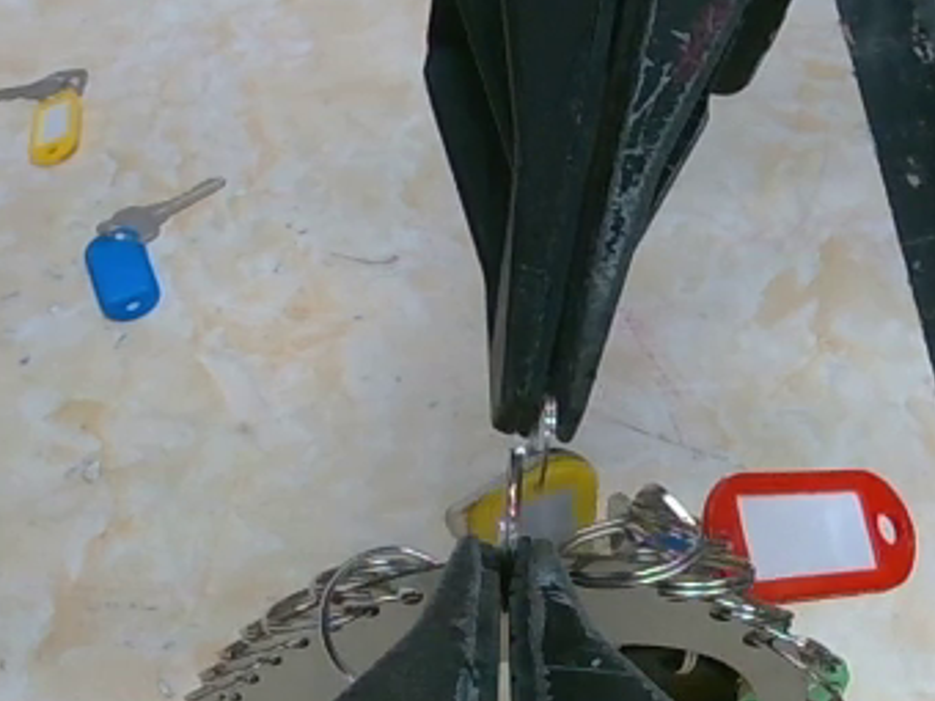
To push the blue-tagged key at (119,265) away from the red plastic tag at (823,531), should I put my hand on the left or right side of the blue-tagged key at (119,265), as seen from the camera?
right
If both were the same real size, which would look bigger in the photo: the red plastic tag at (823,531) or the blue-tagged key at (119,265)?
the red plastic tag
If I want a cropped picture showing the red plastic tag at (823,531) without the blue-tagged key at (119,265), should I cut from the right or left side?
left
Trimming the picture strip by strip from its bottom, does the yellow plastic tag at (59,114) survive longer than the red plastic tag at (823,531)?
yes
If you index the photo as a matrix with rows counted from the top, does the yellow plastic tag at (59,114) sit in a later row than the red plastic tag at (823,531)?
no
